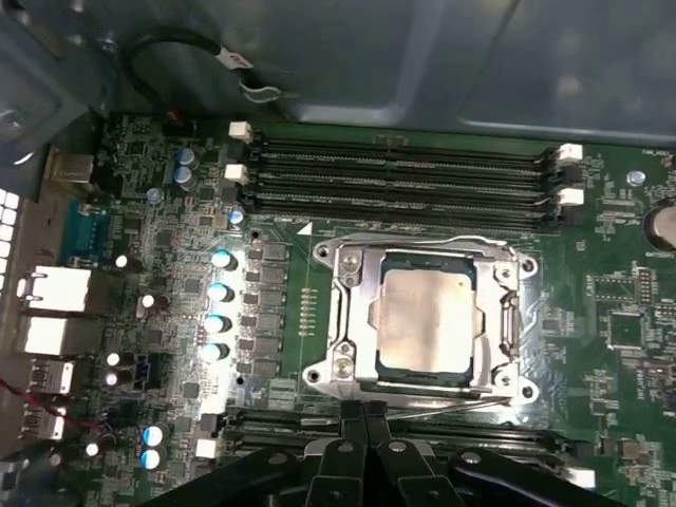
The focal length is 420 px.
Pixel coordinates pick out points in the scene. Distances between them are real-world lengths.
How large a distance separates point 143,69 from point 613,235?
0.22m

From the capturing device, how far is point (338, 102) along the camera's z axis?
194 mm

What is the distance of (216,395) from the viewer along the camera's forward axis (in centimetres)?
18.3

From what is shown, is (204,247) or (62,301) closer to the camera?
(62,301)

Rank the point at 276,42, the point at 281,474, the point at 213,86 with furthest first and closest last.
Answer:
1. the point at 213,86
2. the point at 276,42
3. the point at 281,474

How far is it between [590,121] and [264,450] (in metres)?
0.19

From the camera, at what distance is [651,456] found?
0.18 metres

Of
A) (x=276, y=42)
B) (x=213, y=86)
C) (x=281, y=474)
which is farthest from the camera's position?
(x=213, y=86)

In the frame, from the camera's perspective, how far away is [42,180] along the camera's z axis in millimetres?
169

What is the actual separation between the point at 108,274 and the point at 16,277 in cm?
3.2

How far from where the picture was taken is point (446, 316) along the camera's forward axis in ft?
0.59

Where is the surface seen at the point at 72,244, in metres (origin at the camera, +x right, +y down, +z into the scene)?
(-0.116, -0.006, 0.184)

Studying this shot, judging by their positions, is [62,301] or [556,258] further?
[556,258]

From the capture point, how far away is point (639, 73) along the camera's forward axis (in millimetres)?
152

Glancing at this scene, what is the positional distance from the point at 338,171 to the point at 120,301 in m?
0.12

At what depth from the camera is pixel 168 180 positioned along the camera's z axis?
19.9 centimetres

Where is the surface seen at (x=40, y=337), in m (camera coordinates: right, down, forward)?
(-0.114, 0.031, 0.160)

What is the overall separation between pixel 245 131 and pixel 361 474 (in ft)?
0.47

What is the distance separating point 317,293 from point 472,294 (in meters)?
0.07

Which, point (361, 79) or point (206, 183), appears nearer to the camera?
point (361, 79)

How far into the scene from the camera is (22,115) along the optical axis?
0.14 m

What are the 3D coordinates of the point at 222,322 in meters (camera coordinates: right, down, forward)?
(-0.049, 0.028, 0.180)

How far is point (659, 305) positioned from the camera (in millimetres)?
189
